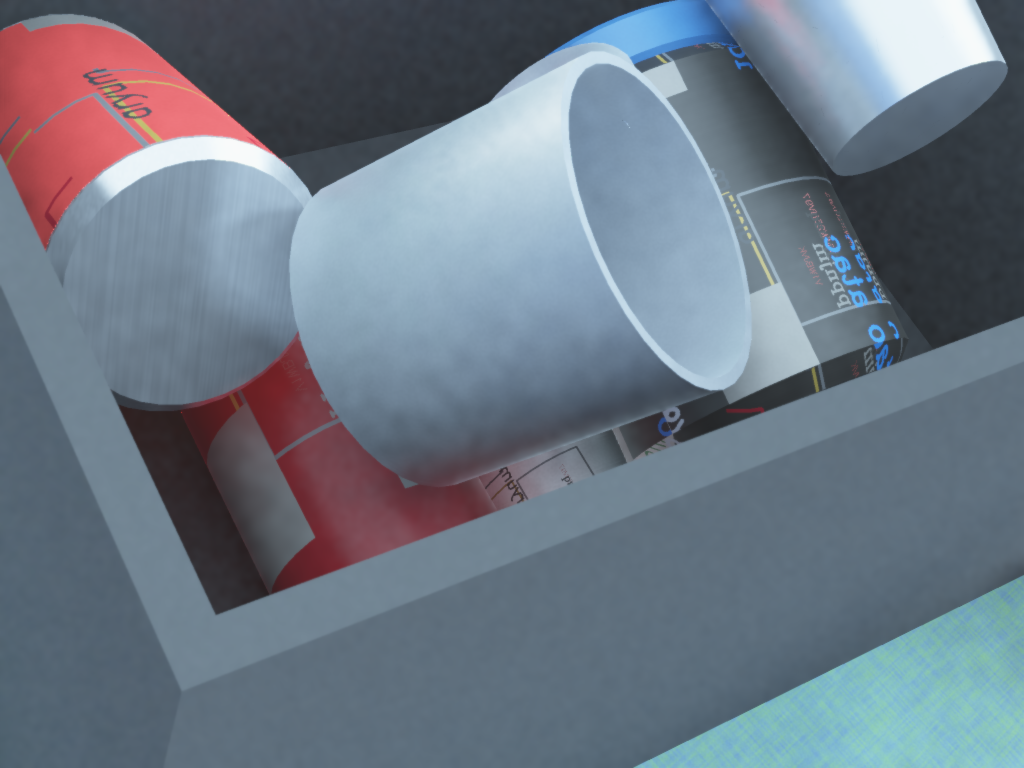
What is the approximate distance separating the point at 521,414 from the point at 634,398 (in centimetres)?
2.6

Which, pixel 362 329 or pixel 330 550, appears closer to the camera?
pixel 362 329

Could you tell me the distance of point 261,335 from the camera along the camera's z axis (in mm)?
379

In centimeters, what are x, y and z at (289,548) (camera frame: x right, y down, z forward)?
(-6.0, 4.4, 39.9)

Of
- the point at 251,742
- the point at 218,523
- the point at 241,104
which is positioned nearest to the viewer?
the point at 251,742

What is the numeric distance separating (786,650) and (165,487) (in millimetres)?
193

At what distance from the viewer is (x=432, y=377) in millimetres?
338

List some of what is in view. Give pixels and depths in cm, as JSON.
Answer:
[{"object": "mug", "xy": [512, 281], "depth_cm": 32.0}]

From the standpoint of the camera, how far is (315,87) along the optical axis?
1.701 ft

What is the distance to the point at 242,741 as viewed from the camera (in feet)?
0.746

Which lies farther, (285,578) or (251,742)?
(285,578)

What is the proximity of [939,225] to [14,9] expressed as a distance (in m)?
0.336

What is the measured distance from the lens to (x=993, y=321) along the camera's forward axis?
1.801ft

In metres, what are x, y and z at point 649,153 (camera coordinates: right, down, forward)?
(0.035, -0.059, 0.381)

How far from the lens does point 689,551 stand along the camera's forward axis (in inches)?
10.51

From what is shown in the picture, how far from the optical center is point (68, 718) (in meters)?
0.279

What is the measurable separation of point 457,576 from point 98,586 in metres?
0.055

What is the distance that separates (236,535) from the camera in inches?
17.80
